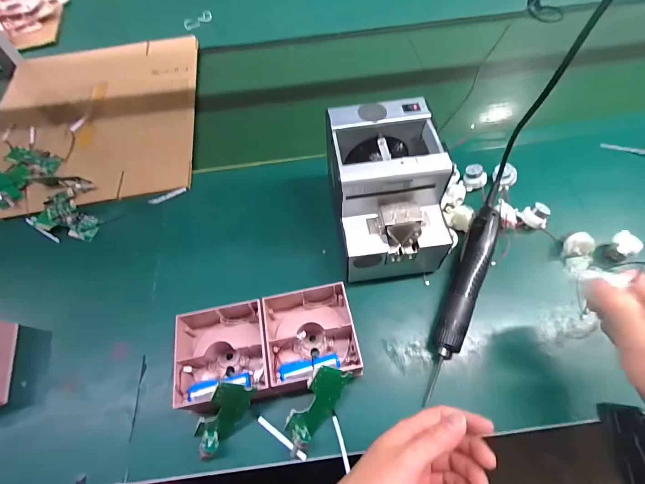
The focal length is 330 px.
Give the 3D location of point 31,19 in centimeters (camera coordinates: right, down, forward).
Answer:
(-75.0, -57.3, 84.3)

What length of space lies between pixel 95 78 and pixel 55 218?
16.16 inches

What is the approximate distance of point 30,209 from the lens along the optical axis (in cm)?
54.3

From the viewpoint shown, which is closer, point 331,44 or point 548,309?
point 548,309

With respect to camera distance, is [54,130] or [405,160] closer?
[405,160]

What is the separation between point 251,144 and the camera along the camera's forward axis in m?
0.693

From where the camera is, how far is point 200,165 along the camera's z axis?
0.588 meters

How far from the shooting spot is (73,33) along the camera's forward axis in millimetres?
828

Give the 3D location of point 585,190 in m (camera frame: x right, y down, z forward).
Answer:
(0.561, -0.111, 0.697)

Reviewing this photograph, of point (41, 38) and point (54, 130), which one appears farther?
point (41, 38)

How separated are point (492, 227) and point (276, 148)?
48.4 centimetres

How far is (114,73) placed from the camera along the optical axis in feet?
2.403

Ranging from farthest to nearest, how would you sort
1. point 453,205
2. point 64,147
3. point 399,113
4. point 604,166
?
point 604,166 > point 64,147 > point 453,205 > point 399,113

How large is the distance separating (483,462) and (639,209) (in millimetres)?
634

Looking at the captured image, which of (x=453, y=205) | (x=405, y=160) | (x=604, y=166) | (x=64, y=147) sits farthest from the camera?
(x=604, y=166)

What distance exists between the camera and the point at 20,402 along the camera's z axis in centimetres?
39.8

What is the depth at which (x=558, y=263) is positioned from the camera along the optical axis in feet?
1.445

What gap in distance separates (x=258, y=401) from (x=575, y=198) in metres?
0.761

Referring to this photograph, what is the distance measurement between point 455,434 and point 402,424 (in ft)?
0.170

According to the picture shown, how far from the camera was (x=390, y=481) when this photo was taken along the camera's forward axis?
0.263 m

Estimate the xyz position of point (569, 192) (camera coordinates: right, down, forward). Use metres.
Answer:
(0.544, -0.109, 0.719)

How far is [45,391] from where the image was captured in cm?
39.5

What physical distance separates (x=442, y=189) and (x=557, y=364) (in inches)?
9.98
